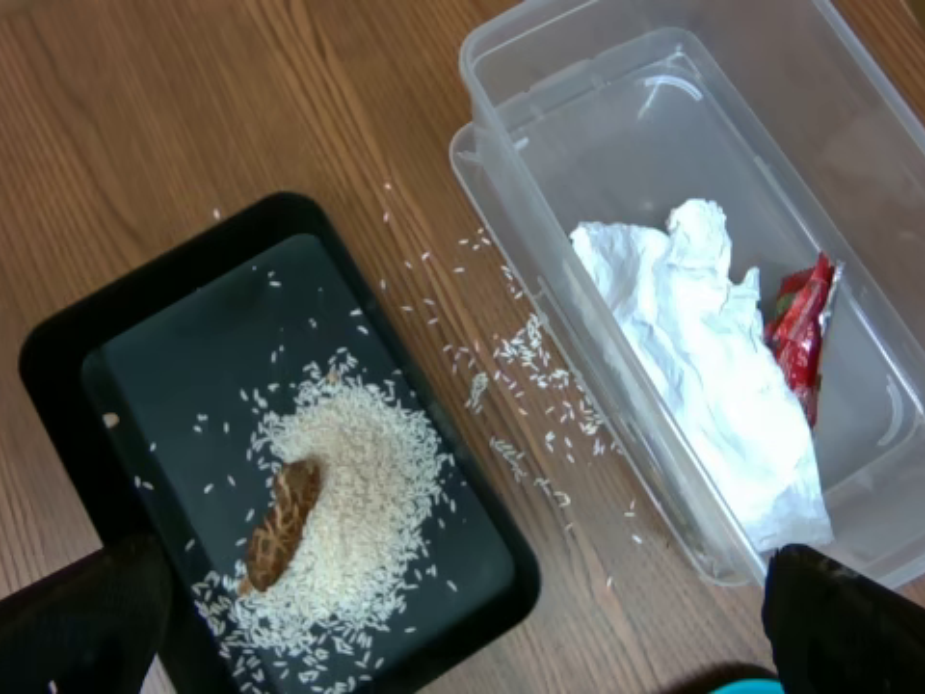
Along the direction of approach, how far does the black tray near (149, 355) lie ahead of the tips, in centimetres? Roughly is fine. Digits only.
27
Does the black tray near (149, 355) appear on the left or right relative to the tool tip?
left
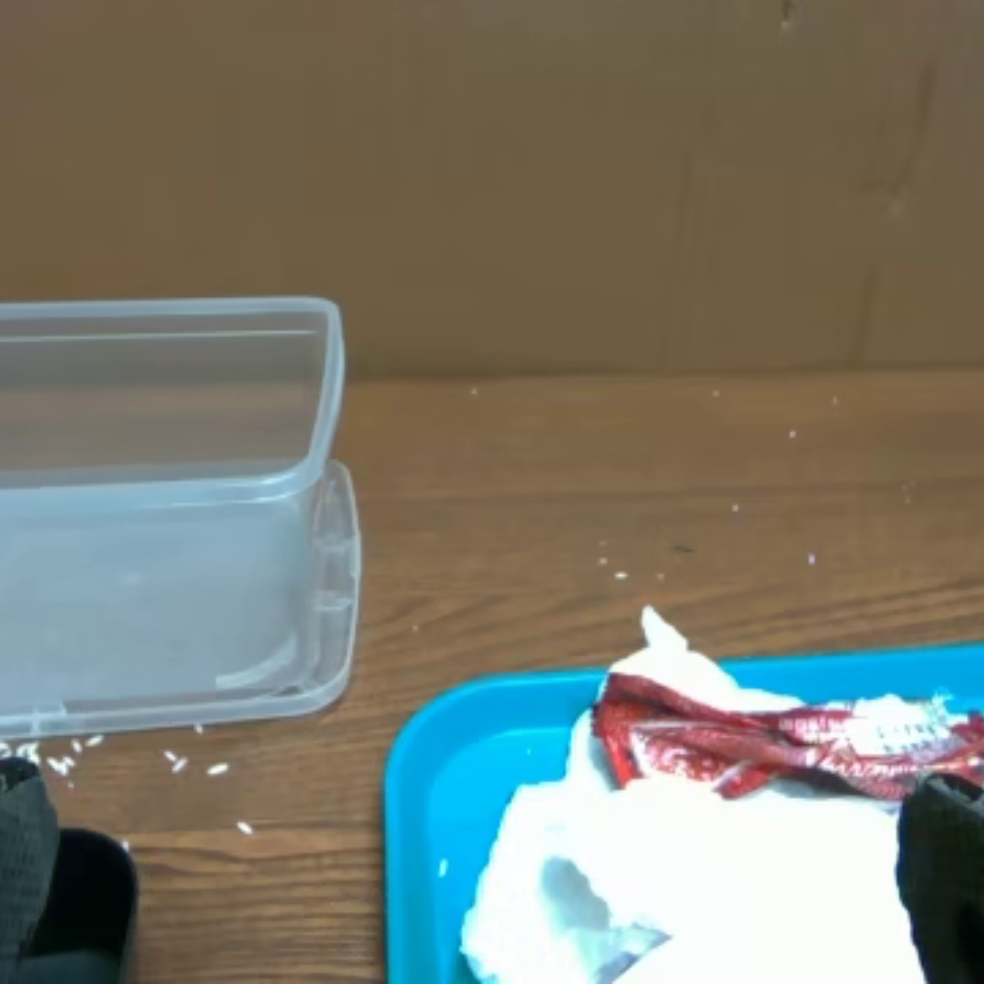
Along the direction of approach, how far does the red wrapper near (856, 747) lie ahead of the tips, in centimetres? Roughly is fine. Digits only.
15
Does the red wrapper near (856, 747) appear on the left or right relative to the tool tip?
right
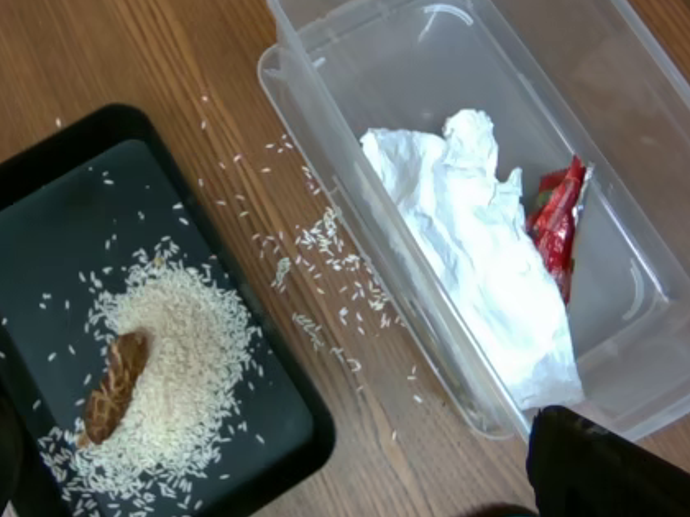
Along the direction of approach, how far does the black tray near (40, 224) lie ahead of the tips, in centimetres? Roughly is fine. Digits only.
27
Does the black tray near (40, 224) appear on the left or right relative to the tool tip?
left
